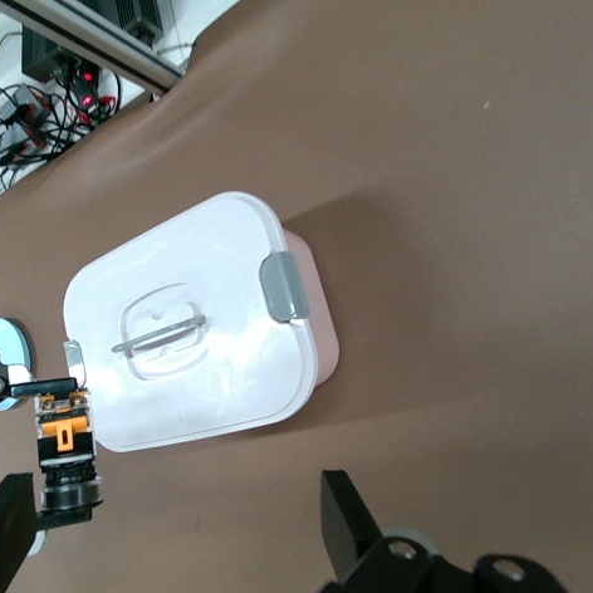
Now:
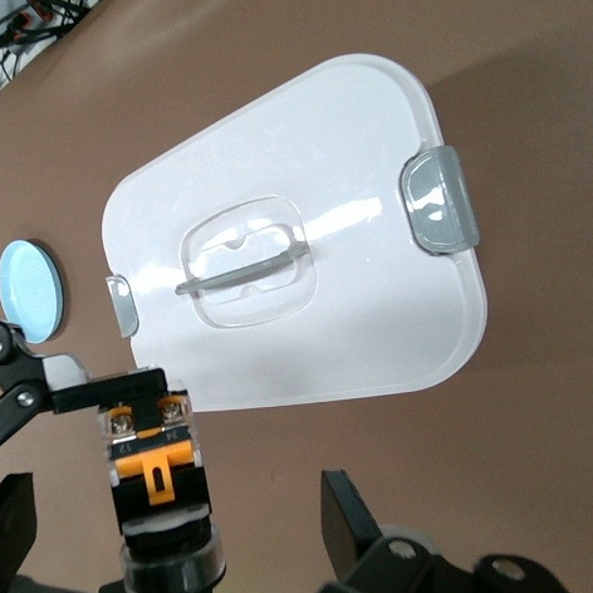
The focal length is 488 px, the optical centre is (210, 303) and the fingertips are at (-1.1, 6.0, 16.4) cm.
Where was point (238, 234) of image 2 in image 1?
[160, 309]
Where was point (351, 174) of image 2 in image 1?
[231, 268]
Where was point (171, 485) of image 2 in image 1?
[71, 441]
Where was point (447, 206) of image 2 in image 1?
[285, 290]
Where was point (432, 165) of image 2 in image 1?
[276, 263]
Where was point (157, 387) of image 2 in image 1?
[71, 387]
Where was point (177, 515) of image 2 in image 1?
[73, 457]
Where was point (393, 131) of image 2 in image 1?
[255, 241]
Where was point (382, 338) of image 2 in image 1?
[251, 383]
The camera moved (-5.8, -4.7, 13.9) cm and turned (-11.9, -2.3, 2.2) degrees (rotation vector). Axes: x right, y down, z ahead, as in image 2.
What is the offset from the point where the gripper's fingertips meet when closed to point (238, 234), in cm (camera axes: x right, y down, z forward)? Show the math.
Match in image 1: (160, 309)
Lens distortion: small
Corrected for the turn = (160, 309) rotated by (11.9, 2.3, -2.2) degrees = (177, 208)
Disparity in x = 177 − 238 = -61 px
Pixels from centre = 177 − 210 = -33 px
Depth = (focal length × move right − pixels from centre × move ahead) / disparity = (488 × (-5.8) − (-33) × 13.9) / (-61) = (-2830.4 − (-458.7)) / (-61) = -2371.7 / (-61) = 38.9 cm
Right of the camera = (x − centre x) × depth / focal length = (238 − 210) × 38.9 / 488 = 2.2 cm
Down from the camera = (y − centre y) × depth / focal length = (234 − 303) × 38.9 / 488 = -5.5 cm
From the fingertips = (right, down, depth) − fingertips = (2.2, -5.5, 38.9) − (-1.1, 6.0, 16.4) = (3.3, -11.5, 22.5) cm
Is that point where the fingertips would close? no
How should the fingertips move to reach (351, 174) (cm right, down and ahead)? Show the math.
Match in image 1: (231, 268)
Lens distortion: small
Corrected for the turn = (231, 268) rotated by (11.9, 2.3, -2.2) degrees = (248, 162)
Disparity in x = 248 − 351 = -103 px
Pixels from centre = 248 − 210 = 38 px
Depth = (focal length × move right − pixels from centre × move ahead) / disparity = (488 × (-5.8) − 38 × 13.9) / (-103) = (-2830.4 − 528.2) / (-103) = -3358.6 / (-103) = 32.6 cm
Right of the camera = (x − centre x) × depth / focal length = (351 − 210) × 32.6 / 488 = 9.4 cm
Down from the camera = (y − centre y) × depth / focal length = (174 − 303) × 32.6 / 488 = -8.6 cm
From the fingertips = (right, down, depth) − fingertips = (9.4, -8.6, 32.6) − (-1.1, 6.0, 16.4) = (10.5, -14.6, 16.2) cm
Is that point where the fingertips would close? no
